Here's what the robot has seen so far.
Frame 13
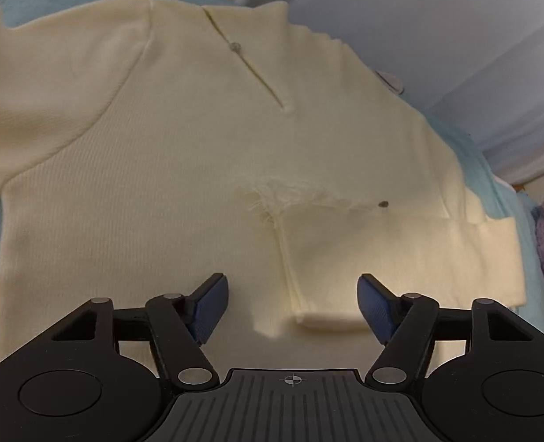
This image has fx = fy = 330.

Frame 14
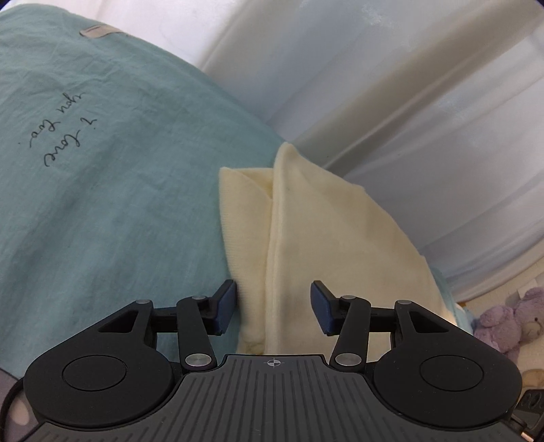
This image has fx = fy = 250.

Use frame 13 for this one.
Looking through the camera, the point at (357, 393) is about 57 millimeters away.
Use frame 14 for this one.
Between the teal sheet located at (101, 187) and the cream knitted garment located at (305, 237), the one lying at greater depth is the cream knitted garment.
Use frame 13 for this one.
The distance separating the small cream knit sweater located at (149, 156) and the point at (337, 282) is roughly 138 millimeters.
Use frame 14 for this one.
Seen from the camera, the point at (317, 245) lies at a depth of 206 millimeters.
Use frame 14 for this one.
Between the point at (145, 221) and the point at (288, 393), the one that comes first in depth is the point at (288, 393).
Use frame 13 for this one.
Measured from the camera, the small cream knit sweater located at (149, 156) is 175 millimeters away.
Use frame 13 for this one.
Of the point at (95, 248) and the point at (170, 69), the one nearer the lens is the point at (95, 248).
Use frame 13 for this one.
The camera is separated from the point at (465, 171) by 400 millimeters.
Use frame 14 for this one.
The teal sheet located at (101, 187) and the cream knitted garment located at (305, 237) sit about 155 millimeters from each other.
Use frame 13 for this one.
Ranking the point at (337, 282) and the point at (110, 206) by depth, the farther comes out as the point at (337, 282).
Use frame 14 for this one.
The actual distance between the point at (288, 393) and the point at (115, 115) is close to 223 millimeters.
